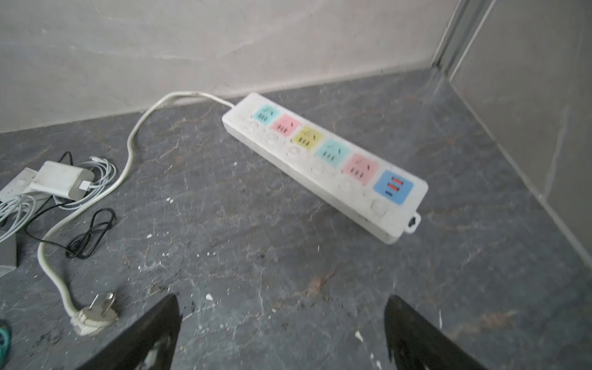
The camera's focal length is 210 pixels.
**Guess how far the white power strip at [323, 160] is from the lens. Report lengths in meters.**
The depth is 0.28 m.

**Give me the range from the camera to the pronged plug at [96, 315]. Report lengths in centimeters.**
23 cm or so.

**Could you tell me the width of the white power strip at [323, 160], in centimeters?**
I'd put it at 8 cm.

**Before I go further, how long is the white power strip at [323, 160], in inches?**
I'd put the white power strip at [323, 160] at 12 in.

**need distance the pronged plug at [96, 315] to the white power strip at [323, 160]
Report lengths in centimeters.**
Roughly 31 cm.

